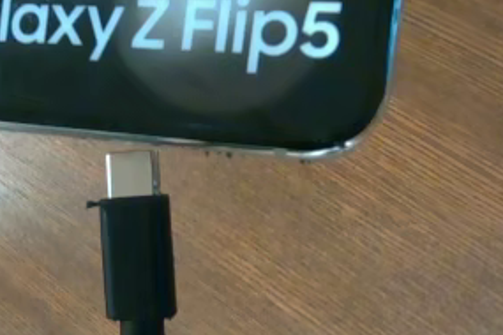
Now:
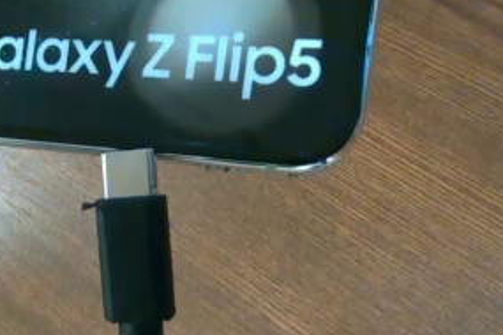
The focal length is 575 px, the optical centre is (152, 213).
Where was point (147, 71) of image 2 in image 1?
[137, 41]
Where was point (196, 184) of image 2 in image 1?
[196, 163]
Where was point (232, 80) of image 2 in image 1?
[235, 50]
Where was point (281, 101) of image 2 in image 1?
[293, 75]
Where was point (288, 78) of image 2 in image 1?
[301, 48]
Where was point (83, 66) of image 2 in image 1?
[65, 35]
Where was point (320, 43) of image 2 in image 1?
[338, 6]
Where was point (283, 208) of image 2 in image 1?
[286, 188]
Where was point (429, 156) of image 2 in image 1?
[439, 132]
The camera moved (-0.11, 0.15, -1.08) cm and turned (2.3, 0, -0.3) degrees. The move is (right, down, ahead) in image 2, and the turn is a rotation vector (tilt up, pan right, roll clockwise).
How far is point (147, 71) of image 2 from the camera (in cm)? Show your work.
Same point in image 1: (137, 41)
Lens distortion: small
Corrected for the turn = (137, 41) rotated by (-2.3, 0, 0.3) degrees = (138, 66)
Shift in x = 138 - 147 = -9 px, too small to triangulate
Depth: about 8.9 cm
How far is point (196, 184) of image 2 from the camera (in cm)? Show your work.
Same point in image 1: (196, 163)
Lens distortion: small
Corrected for the turn = (196, 163) rotated by (-2.3, 0, 0.3) degrees = (196, 186)
Shift in y = 186 - 184 = 2 px, too small to triangulate
Depth: about 31.6 cm
